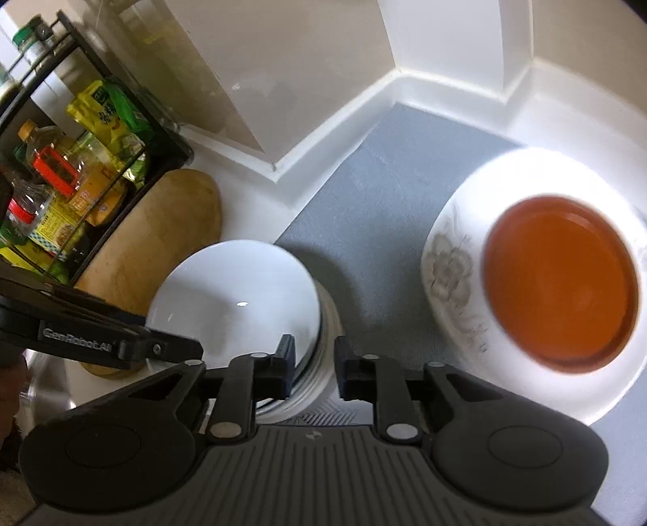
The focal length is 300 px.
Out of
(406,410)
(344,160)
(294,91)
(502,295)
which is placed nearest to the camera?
(406,410)

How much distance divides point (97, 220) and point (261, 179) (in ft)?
1.120

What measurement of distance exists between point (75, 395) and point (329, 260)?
1.511 ft

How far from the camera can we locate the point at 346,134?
315 millimetres

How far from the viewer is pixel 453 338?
7.27 inches

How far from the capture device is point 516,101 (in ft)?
0.872

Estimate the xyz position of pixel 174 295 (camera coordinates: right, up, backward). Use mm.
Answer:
(-91, -15, -177)

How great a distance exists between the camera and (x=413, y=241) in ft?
0.843

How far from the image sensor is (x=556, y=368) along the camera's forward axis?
158 millimetres

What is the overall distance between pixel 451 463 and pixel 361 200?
27.4 cm

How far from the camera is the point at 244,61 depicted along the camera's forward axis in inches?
8.09

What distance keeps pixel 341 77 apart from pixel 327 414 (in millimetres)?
329

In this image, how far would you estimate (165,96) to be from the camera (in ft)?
1.204

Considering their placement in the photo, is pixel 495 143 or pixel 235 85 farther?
pixel 495 143

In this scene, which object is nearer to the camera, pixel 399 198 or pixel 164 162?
pixel 399 198

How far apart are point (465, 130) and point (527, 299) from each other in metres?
0.207

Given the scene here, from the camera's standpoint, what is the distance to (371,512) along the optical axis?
1.42 inches

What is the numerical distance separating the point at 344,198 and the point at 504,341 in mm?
205

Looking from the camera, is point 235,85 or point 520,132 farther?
point 520,132

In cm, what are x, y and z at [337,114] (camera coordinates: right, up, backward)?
(2.3, 17.7, -30.5)

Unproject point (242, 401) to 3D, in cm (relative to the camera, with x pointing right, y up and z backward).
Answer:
(-1.8, -3.2, -6.9)

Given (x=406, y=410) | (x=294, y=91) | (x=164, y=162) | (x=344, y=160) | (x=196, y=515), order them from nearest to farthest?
(x=196, y=515) < (x=406, y=410) < (x=294, y=91) < (x=344, y=160) < (x=164, y=162)

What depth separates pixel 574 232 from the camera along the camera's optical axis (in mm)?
189
